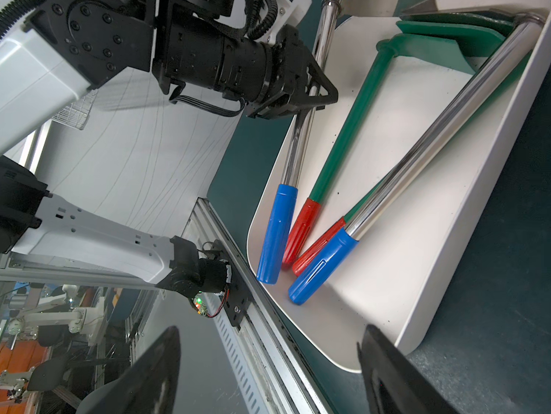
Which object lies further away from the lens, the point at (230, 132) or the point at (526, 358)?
The point at (230, 132)
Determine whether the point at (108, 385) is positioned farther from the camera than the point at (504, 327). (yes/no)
Yes
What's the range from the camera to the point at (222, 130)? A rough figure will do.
69 centimeters
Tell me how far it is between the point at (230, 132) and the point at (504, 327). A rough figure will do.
65 centimeters
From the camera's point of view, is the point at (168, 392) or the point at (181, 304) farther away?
The point at (181, 304)
